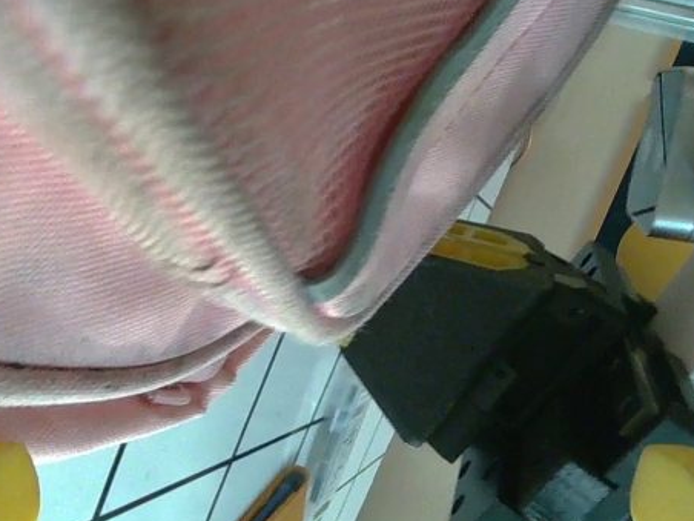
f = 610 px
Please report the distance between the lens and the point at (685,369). 15.3 cm
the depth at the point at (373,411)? 56.6 cm
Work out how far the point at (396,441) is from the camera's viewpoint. 76.0 cm
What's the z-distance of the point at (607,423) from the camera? 14.6 cm
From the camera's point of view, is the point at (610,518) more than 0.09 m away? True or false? true
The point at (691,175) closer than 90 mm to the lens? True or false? false
